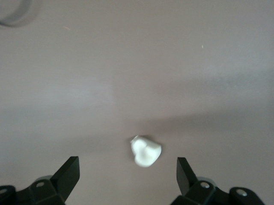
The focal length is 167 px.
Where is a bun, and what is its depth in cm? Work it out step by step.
Location: (145, 150)
Edge pixels: (131, 146), (157, 158)
Apparent size = √((157 - 131)² + (158 - 146)²) = 29 px
Actual size ≈ 5.7 cm
Distance = focal length · actual size / apparent size = 167 · 5.7 / 29 = 32.8 cm
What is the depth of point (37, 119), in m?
0.35
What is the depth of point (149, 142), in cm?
33.7
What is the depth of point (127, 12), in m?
0.33
